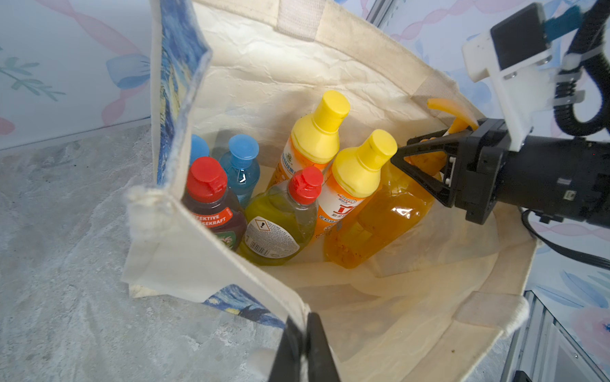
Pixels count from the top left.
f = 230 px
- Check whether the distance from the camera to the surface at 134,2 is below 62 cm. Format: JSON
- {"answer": true}
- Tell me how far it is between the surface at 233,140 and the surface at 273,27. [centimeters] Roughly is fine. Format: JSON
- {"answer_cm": 11}
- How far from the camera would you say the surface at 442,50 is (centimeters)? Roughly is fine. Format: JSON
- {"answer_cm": 53}
